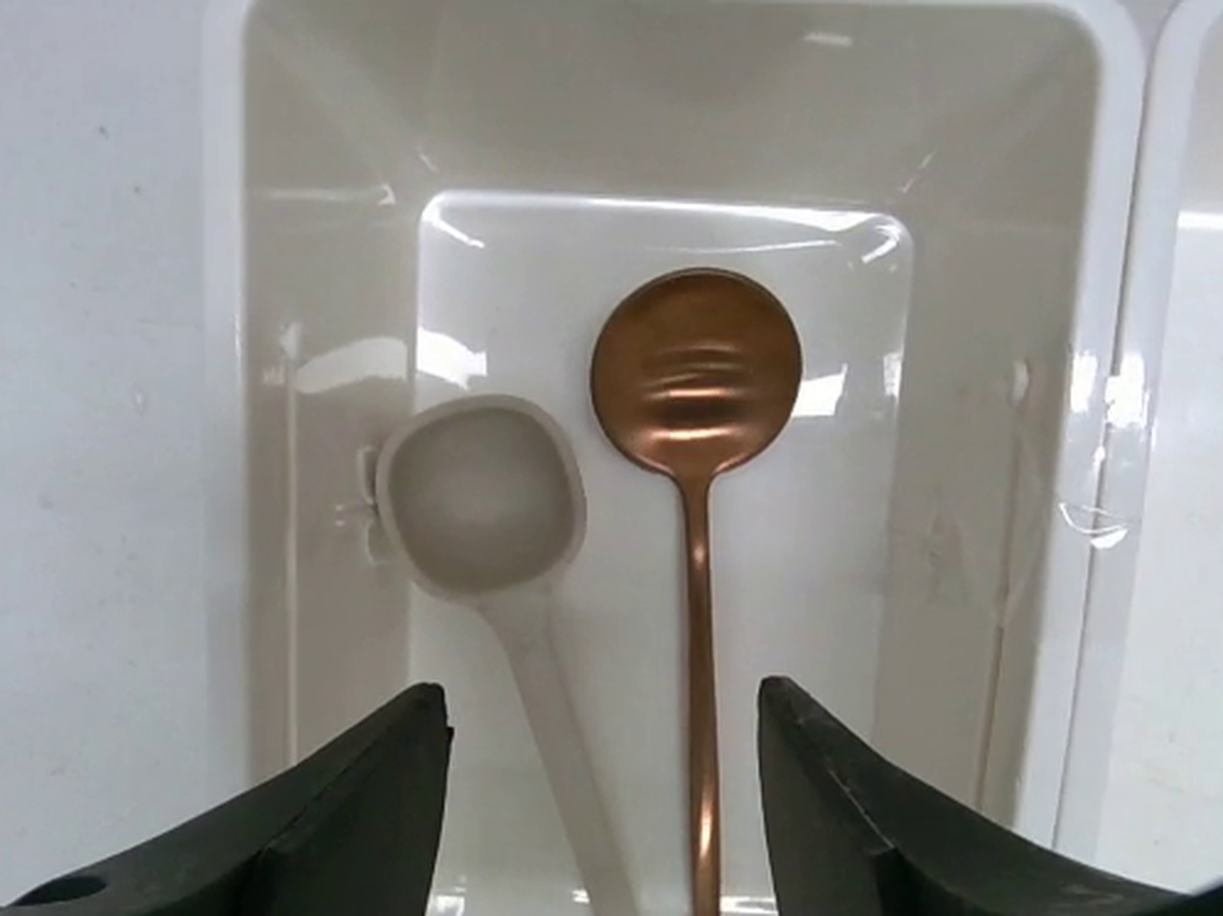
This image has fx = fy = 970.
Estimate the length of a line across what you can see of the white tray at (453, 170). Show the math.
True size ≈ 14.2 cm
Edges: (212, 569), (1086, 569)
Apparent size = 1086 - 212 = 874 px
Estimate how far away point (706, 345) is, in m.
0.214
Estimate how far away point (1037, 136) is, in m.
0.160
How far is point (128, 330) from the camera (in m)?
0.246
